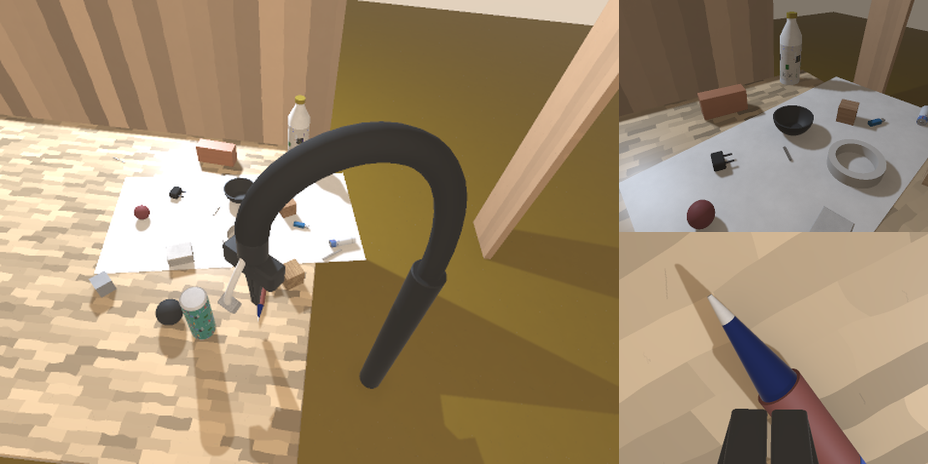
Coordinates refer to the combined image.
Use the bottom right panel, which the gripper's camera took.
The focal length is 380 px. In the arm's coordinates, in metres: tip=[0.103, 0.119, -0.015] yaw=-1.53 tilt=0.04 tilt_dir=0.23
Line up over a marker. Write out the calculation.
Marker: at (785, 389)
Going straight down, the gripper lands at: (772, 333)
Offset right in the image ≈ 0.004 m
Offset up in the image ≈ -0.013 m
Image right, in the arm's axes = (cos(yaw), sin(yaw)) = (cos(-1.53), sin(-1.53)) = (0.041, -0.999)
Image up, in the arm's axes = (-sin(yaw), cos(yaw)) = (0.999, 0.041)
Move = offset right × image right + offset up × image up = 0.004 × (0.041, -0.999) + (-0.013) × (0.999, 0.041) = (-0.013, -0.005) m
Target = tip + move = (0.103, 0.119) + (-0.013, -0.005) = (0.090, 0.114) m
Distance to move = √((-0.013)² + (-0.005)²) = 0.014 m
Already lined up (within 0.02 m)? 0.014 < 0.02, so yes
